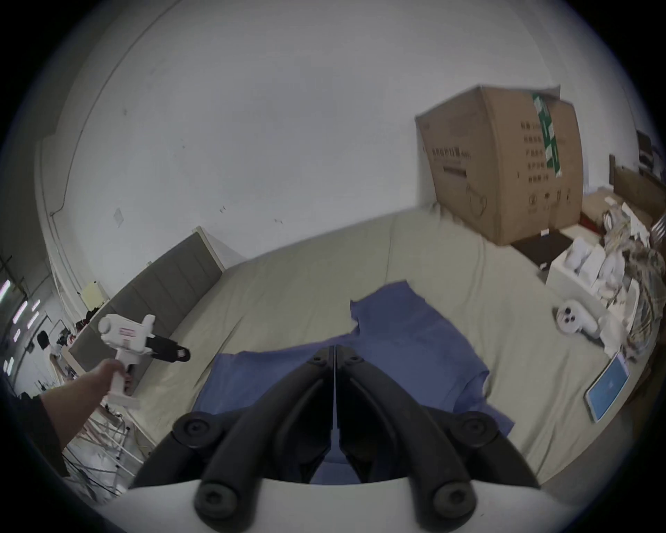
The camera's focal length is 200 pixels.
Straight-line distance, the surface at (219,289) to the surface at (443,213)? Approximately 128.0 centimeters.
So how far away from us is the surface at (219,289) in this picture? Approximately 103.9 centimeters.
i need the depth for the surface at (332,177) Approximately 100.5 centimeters.
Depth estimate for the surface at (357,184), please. Approximately 101.4 centimeters.
